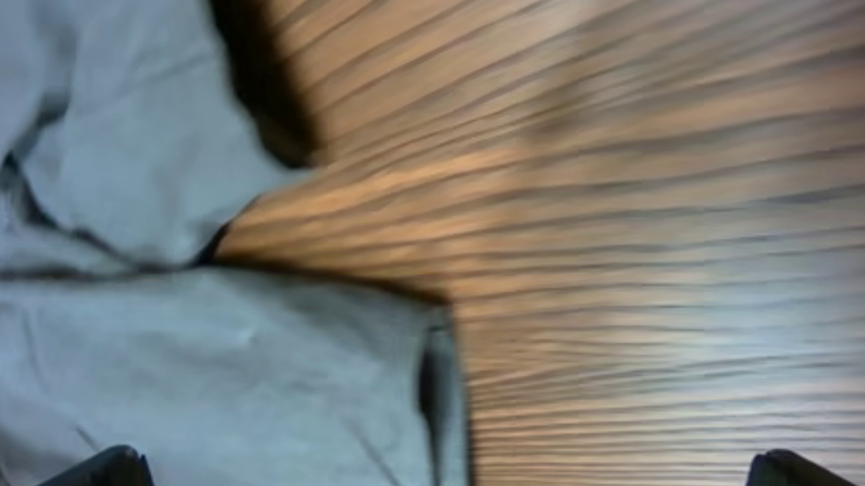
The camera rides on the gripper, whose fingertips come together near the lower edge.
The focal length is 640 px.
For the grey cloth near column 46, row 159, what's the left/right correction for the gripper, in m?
0.17 meters left.
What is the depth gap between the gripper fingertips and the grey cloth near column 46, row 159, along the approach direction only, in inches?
7 inches.
